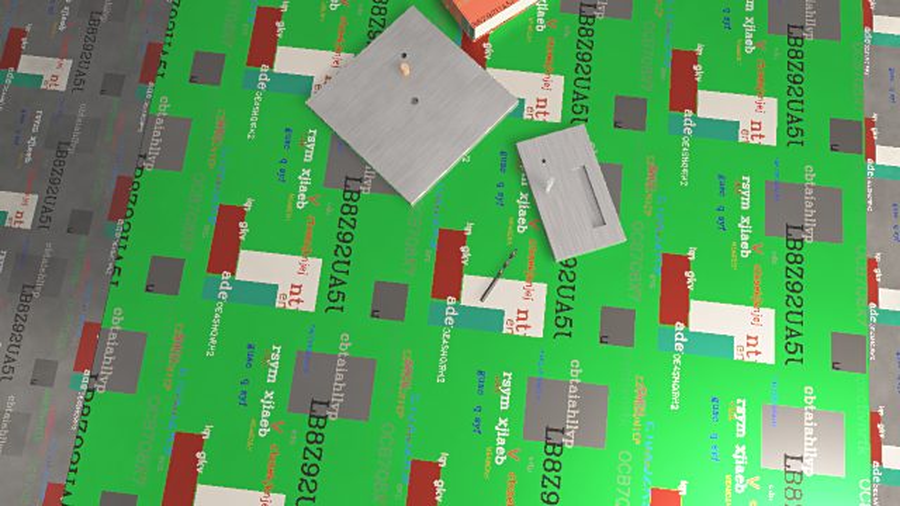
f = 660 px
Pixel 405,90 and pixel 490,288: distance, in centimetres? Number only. 21.3
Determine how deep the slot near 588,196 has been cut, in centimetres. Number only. 0.6
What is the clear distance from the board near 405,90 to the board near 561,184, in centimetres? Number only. 2.8
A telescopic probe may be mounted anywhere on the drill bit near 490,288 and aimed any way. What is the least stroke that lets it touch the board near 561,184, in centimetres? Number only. 3.0
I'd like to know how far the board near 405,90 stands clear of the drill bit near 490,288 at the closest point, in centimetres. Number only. 9.9
